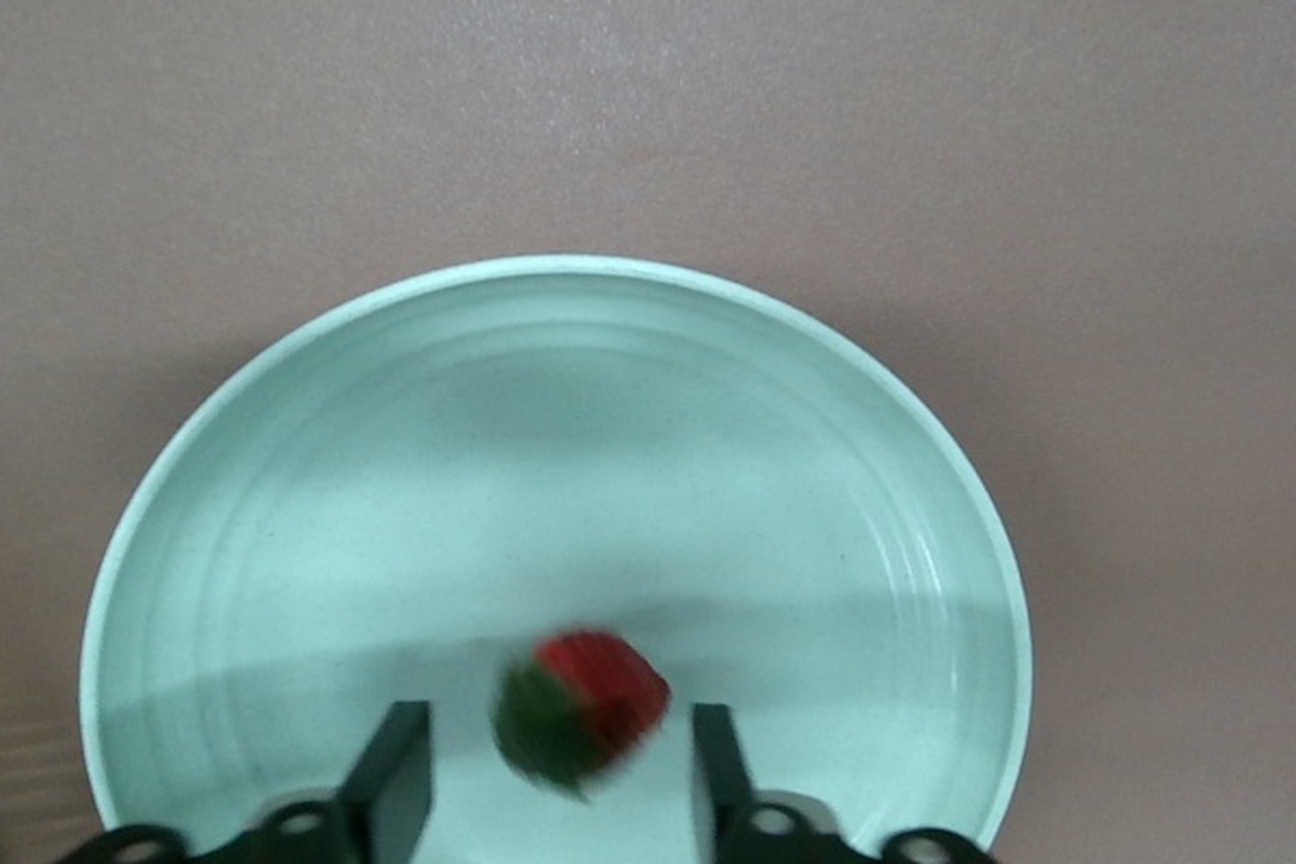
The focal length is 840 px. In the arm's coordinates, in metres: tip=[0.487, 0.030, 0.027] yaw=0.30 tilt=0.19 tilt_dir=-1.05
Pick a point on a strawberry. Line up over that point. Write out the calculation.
Strawberry: pixel (584, 700)
Where the gripper would land: (559, 726)
Gap right in the picture ≈ 0.004 m
Gap up in the picture ≈ 0.004 m
Picture right, in the arm's axes = (cos(yaw), sin(yaw)) = (cos(0.30), sin(0.30)) = (0.955, 0.296)
Picture up, in the arm's axes = (-sin(yaw), cos(yaw)) = (-0.296, 0.955)
Move = gap right × picture right + gap up × picture up = 0.004 × (0.955, 0.296) + 0.004 × (-0.296, 0.955) = (0.003, 0.005) m
Goal = tip + move = (0.487, 0.030) + (0.003, 0.005) = (0.490, 0.035) m
Distance to move = √(0.003² + 0.005²) = 0.006 m
Lined up already (within 0.02 m)? 0.006 < 0.02, so yes
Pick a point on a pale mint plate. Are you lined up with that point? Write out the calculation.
Pale mint plate: pixel (502, 452)
Where the gripper would land: (559, 726)
Gap right in the picture ≈ -0.012 m
Gap up in the picture ≈ 0.051 m
Picture right, in the arm's axes = (cos(yaw), sin(yaw)) = (cos(0.30), sin(0.30)) = (0.955, 0.296)
Picture up, in the arm's axes = (-sin(yaw), cos(yaw)) = (-0.296, 0.955)
Move = gap right × picture right + gap up × picture up = -0.012 × (0.955, 0.296) + 0.051 × (-0.296, 0.955) = (-0.027, 0.045) m
Goal = tip + move = (0.487, 0.030) + (-0.027, 0.045) = (0.460, 0.075) m
Distance to move = √((-0.027)² + 0.045²) = 0.052 m
Lined up (within 0.02 m)? 0.052 ≥ 0.02, so no
